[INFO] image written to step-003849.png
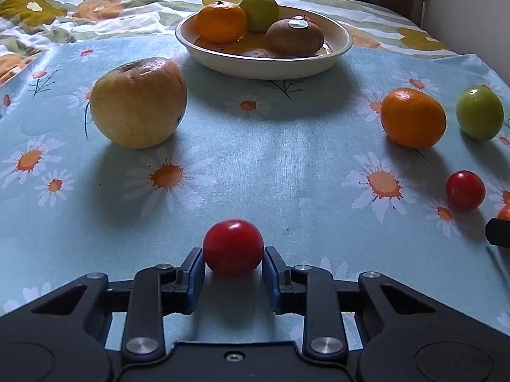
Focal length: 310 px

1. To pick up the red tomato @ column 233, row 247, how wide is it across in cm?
2.8 centimetres.
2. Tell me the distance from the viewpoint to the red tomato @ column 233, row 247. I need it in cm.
13.8 centimetres.
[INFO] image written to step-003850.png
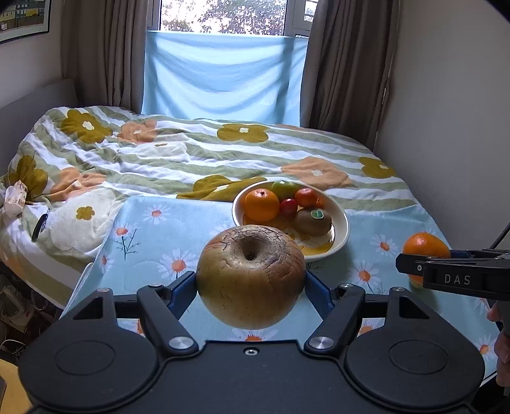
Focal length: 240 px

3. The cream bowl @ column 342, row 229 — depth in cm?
38.3 centimetres.
